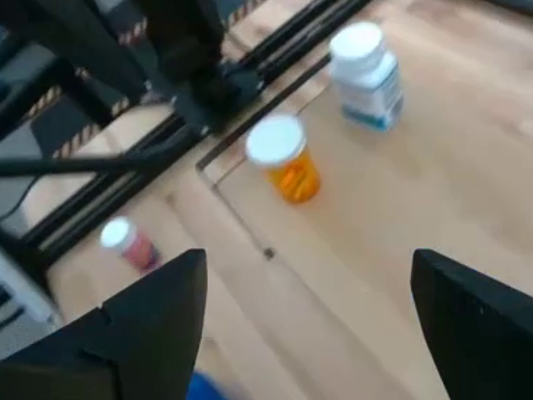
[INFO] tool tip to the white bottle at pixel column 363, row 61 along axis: 255 mm
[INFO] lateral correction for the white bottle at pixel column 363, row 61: right
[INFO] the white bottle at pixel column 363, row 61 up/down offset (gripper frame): up: 25 mm
